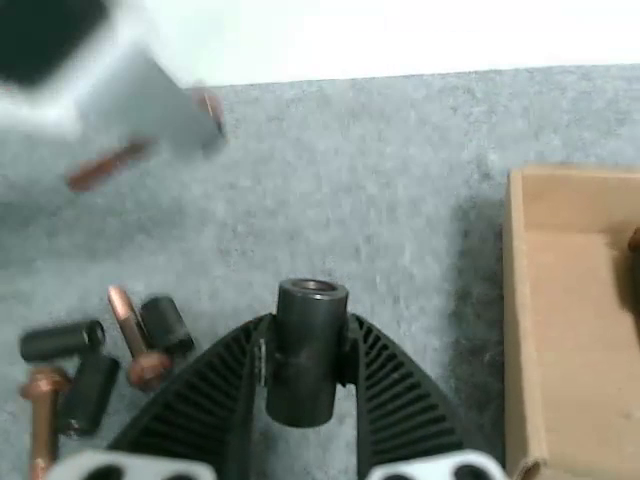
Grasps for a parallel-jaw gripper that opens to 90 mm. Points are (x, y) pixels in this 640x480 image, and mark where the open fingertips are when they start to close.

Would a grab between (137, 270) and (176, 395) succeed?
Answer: Yes

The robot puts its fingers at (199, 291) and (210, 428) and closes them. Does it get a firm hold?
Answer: No

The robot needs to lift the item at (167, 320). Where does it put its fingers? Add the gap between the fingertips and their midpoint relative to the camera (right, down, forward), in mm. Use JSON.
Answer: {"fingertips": [[149, 284], [157, 409]], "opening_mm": 78, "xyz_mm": [-88, 49, 224]}

